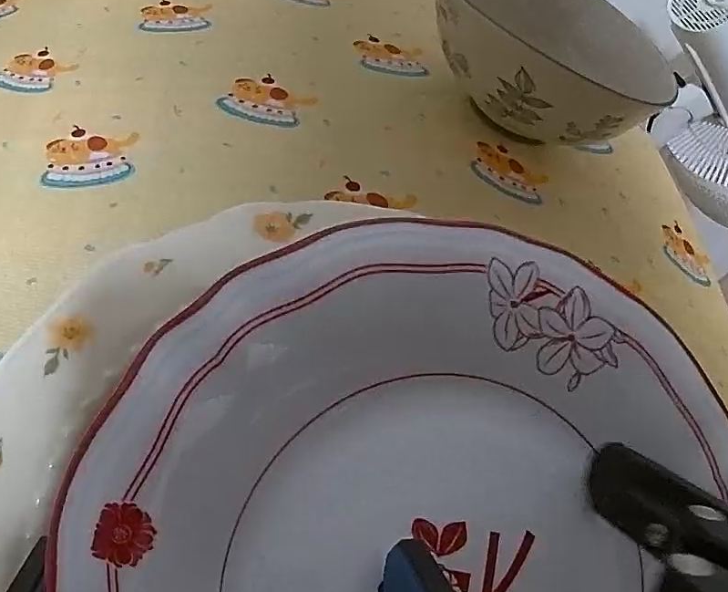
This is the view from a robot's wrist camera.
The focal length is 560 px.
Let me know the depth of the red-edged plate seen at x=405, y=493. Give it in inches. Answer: around 5 inches
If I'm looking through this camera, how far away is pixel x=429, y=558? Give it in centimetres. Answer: around 10 centimetres
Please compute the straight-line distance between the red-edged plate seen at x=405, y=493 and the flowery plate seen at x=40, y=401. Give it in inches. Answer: around 3 inches
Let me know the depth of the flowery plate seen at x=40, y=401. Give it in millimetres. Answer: around 110 millimetres
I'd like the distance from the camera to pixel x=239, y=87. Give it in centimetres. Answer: around 24 centimetres
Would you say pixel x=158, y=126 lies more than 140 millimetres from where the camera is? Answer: yes
